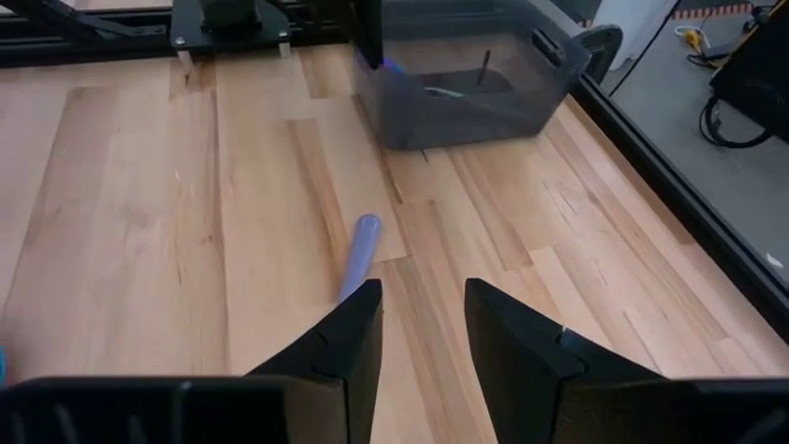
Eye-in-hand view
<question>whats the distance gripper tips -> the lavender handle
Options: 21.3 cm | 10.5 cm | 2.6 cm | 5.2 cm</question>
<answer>21.3 cm</answer>
